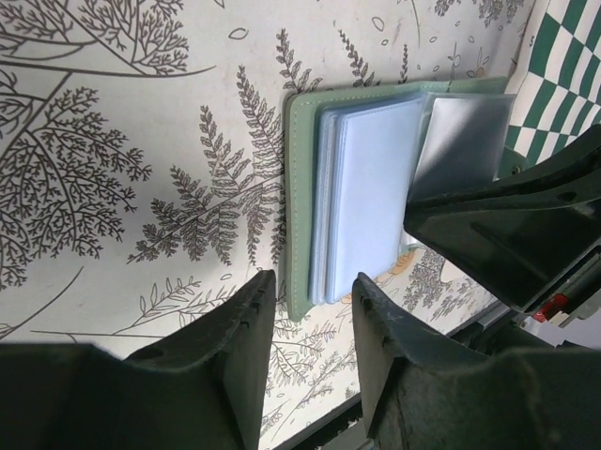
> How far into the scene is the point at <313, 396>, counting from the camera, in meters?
0.251 meters
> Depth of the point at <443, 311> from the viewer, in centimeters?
35.8 centimeters
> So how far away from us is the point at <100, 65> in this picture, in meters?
0.103 meters
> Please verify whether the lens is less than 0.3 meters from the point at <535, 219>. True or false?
true
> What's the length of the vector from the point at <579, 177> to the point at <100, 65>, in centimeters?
22.4 centimeters
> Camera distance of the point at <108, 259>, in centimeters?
12.5 centimeters
